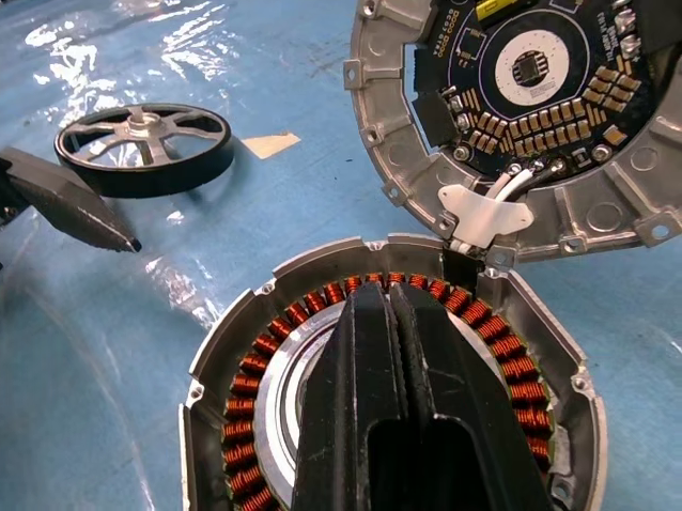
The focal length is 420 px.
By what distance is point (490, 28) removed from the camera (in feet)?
0.324

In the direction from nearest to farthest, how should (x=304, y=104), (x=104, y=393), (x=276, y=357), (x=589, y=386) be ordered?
1. (x=589, y=386)
2. (x=276, y=357)
3. (x=104, y=393)
4. (x=304, y=104)

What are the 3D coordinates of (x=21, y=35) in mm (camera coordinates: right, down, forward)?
(-387, -267, 504)

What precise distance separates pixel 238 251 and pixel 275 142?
0.272 ft

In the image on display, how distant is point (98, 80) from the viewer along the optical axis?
0.364m

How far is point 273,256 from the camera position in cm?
18.4

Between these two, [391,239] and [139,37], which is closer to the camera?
[391,239]

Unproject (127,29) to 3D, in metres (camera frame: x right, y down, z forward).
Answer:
(-0.228, -0.242, 0.445)

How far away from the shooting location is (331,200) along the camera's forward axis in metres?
0.200

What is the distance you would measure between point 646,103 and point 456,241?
0.051 metres

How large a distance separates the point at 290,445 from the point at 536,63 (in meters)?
0.107

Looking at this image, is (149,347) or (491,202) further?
(149,347)

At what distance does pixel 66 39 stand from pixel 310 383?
558 mm

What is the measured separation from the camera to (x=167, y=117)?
0.234 meters

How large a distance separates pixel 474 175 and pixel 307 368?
0.225ft

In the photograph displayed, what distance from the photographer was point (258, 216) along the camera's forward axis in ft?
0.666

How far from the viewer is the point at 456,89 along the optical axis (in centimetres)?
10.8

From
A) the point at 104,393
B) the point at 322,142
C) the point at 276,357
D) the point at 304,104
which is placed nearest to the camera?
the point at 276,357

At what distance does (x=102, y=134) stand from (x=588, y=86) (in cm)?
21.9

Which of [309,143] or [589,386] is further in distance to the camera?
[309,143]

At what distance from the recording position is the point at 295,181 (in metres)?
0.215

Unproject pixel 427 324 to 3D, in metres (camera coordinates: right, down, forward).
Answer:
(0.015, 0.012, 0.073)

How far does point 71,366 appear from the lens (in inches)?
6.52
